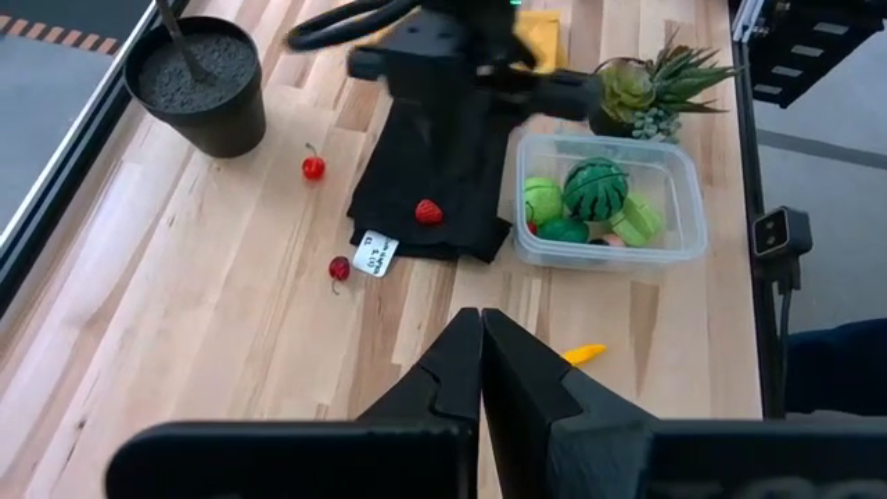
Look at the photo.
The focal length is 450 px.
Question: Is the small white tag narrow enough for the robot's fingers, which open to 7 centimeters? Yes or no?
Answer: Yes

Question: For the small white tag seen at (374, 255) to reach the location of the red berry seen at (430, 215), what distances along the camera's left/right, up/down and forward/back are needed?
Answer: Right by 5.7 centimeters / up by 4.1 centimeters / forward by 0.4 centimeters

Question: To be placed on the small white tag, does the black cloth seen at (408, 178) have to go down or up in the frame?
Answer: Down

